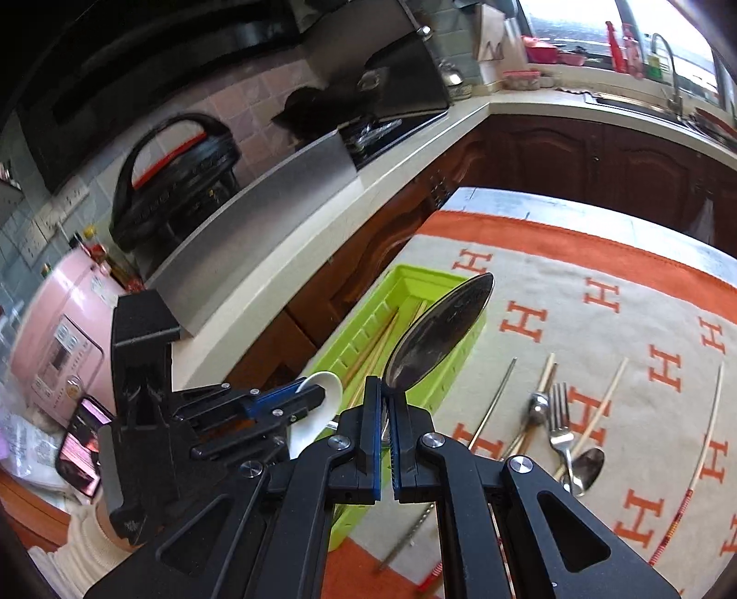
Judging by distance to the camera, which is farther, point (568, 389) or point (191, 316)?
point (191, 316)

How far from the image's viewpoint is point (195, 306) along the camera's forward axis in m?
0.284

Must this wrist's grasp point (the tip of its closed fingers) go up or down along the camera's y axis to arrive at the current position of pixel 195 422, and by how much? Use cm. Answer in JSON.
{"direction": "down", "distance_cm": 3.7}

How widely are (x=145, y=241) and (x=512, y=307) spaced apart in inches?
20.89

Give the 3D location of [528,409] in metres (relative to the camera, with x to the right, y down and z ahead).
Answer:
(0.129, 0.082, 0.216)

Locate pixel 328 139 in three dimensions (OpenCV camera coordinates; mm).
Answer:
(-81, -268, 363)

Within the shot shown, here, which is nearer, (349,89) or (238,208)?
(238,208)

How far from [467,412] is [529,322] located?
0.388 ft

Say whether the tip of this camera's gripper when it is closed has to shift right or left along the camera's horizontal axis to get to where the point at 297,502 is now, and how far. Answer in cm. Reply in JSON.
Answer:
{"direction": "left", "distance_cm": 2.1}

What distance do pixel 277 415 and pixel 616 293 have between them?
1.196ft

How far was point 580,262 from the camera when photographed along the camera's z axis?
0.292m

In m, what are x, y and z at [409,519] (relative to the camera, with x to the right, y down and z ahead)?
(0.023, 0.168, 0.189)

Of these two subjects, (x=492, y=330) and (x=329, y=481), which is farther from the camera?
(x=492, y=330)

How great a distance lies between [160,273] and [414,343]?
0.292 m

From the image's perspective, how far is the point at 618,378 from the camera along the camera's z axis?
7.58 inches

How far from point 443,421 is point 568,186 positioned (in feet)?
2.802

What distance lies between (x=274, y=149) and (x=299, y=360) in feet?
2.465

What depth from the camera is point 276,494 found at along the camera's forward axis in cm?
6.2

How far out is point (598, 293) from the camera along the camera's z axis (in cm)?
25.6

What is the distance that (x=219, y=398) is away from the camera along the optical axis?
176 millimetres

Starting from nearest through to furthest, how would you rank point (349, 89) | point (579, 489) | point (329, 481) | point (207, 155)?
point (329, 481) < point (579, 489) < point (207, 155) < point (349, 89)

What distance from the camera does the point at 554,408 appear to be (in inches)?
8.09

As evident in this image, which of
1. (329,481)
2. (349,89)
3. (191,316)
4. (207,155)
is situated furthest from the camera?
(349,89)

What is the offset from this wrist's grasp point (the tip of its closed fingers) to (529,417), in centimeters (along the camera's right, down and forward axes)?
(12.4, 4.8, 7.5)

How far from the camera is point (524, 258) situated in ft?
1.083

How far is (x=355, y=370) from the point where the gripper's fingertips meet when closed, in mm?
173

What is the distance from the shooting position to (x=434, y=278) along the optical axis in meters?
0.308
